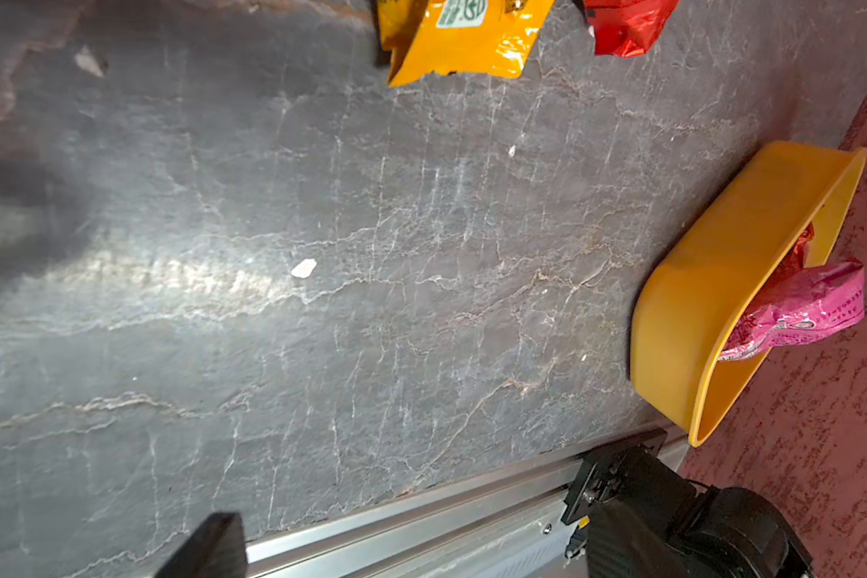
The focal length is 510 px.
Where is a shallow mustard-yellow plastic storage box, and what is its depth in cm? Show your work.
Position in the image: (795, 183)
Opposite edges: (648, 401), (828, 148)
Size in pixels = sqrt((828 - 648)^2 + (401 - 148)^2) = 310 px
Real size ≈ 22.7 cm
Depth = focal length * real size / size in pixels = 510 * 22.7 / 310 = 37.3 cm
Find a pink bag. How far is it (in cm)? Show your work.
Position in the image: (810, 305)
Opposite edges: (783, 280), (798, 345)
Size in pixels = sqrt((798 - 783)^2 + (345 - 280)^2) = 67 px
Real size ≈ 4.6 cm
Depth = focal length * real size / size in pixels = 510 * 4.6 / 67 = 35.0 cm
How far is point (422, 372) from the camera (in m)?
0.23
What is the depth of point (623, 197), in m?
0.30
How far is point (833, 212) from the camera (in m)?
0.44
